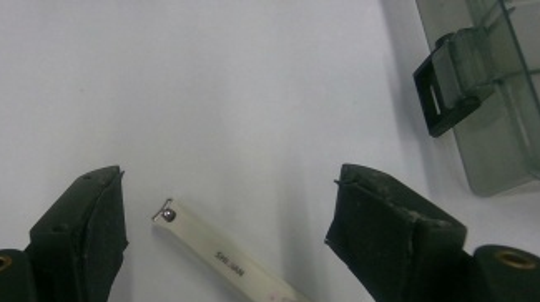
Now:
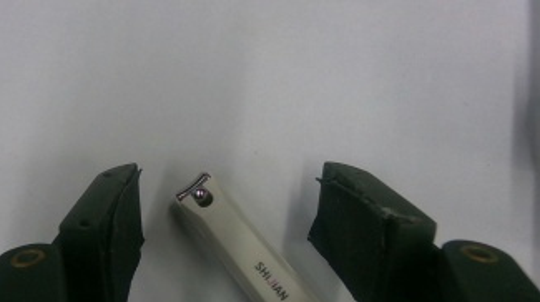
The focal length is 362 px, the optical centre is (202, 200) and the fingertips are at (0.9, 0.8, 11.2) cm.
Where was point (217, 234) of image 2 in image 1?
[183, 238]
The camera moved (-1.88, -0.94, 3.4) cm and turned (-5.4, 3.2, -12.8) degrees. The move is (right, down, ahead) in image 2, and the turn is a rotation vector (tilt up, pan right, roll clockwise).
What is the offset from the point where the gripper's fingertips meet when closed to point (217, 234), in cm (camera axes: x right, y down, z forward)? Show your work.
Same point in image 1: (183, 238)
Lens distortion: small
Corrected for the turn = (183, 238) rotated by (5.4, -3.2, 12.8) degrees = (159, 197)
Parallax in x = 159 - 217 = -58 px
Pixels from centre = 159 - 202 = -43 px
Depth = (focal length * move right - pixels from centre * move ahead) / parallax = (362 * (-1.88) - (-43) * 3.4) / (-58) = (-680.56 - (-146.2)) / (-58) = -534.36 / (-58) = 9.2 cm
Right of the camera = (x - centre x) * depth / focal length = (217 - 202) * 9.2 / 362 = 0.4 cm
Down from the camera = (y - centre y) * depth / focal length = (234 - 200) * 9.2 / 362 = 0.9 cm
Offset = (right, down, depth) - fingertips = (0.4, 0.9, 9.2) - (0.9, 0.8, 11.2) = (-0.5, 0.1, -2.0) cm
Between the fingers? yes
